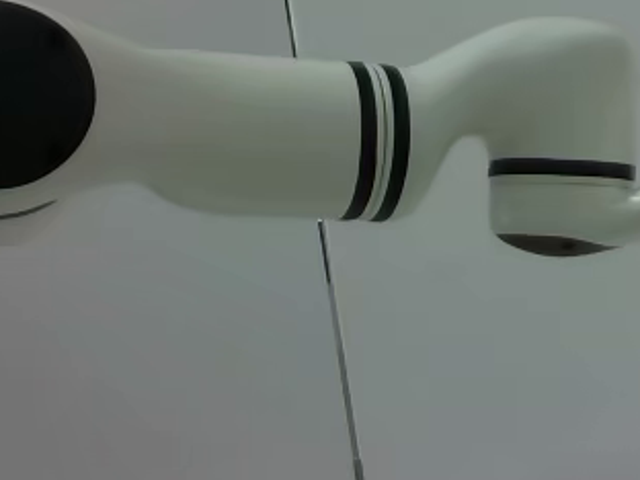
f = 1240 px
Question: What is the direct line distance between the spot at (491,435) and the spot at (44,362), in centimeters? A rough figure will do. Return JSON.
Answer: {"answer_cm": 28}

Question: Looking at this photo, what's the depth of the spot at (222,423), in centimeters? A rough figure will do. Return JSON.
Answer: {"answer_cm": 78}

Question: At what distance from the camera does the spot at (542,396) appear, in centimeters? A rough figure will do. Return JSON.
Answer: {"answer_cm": 81}

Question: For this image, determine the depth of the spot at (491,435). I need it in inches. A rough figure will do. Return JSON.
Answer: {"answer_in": 32}

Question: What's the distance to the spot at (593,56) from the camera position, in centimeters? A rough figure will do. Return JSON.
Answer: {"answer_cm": 46}

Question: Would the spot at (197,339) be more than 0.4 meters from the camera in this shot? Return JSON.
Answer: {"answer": true}

